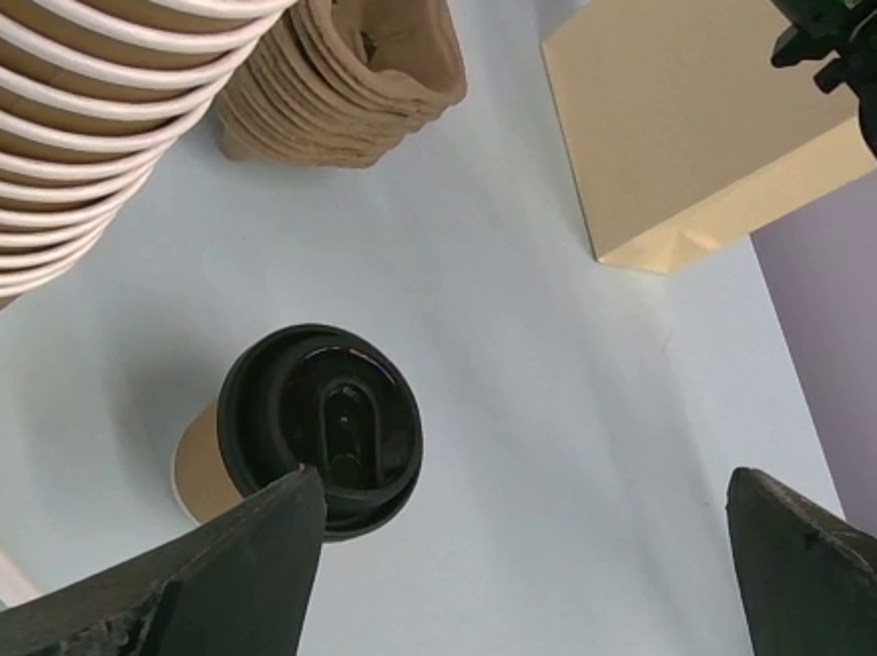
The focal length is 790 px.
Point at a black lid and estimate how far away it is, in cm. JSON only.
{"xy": [312, 398], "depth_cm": 31.0}
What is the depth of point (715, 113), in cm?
57.8
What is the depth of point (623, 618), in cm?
55.2
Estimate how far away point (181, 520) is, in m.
0.357
